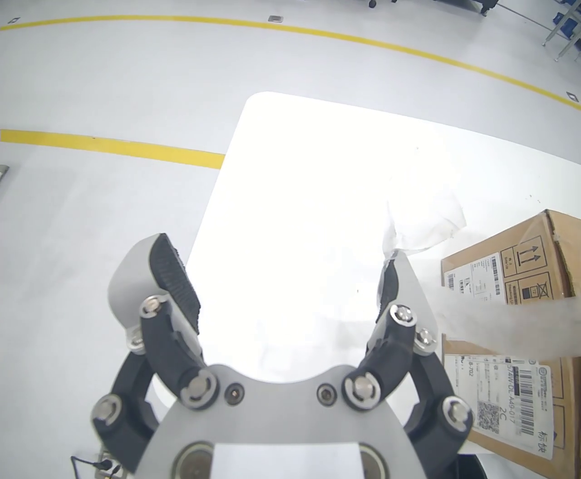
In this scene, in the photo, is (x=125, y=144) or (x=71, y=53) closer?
(x=125, y=144)

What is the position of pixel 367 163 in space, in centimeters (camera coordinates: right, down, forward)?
(16.1, -14.6, 40.8)

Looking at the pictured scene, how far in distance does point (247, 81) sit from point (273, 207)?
4.703 ft

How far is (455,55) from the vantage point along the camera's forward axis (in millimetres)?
1688

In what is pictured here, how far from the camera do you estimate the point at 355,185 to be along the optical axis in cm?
38.8

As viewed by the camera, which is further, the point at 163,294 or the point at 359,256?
the point at 359,256

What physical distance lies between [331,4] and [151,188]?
234.4 cm

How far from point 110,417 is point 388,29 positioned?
107.07 inches

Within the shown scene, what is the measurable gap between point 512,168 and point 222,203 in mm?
603

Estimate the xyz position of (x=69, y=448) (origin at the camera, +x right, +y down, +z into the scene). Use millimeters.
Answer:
(-762, 742, 657)

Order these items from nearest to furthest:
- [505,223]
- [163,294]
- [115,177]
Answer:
[163,294], [505,223], [115,177]

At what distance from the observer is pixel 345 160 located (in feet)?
1.340

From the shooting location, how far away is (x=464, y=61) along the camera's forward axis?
5.480 feet

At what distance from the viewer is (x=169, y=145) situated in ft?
3.802

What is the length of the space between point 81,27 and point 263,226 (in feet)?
9.054

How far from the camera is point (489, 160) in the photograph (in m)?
0.429

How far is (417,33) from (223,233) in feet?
8.729

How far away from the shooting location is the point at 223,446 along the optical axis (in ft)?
0.155

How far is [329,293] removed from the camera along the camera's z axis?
31.7 centimetres

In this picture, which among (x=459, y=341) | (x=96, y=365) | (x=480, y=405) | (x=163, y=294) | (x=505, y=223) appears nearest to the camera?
(x=163, y=294)

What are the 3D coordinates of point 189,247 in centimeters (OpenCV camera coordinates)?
(-41.5, 2.8, 96.4)

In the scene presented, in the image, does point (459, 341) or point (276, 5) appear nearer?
point (459, 341)

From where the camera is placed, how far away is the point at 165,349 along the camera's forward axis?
0.231 feet
